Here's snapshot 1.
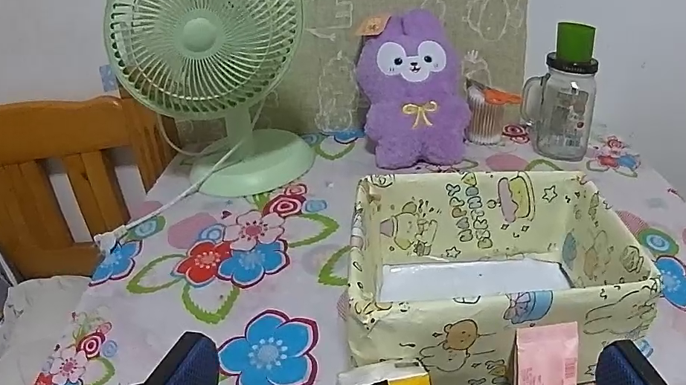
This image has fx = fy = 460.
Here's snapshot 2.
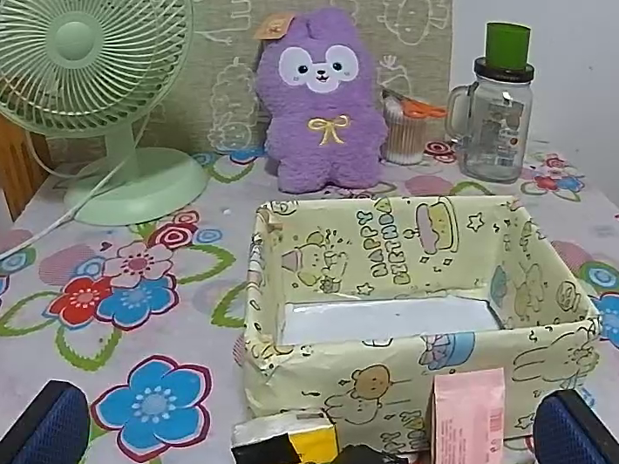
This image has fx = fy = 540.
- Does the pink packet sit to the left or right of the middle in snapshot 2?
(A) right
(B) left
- A
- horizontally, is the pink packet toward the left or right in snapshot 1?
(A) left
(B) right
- B
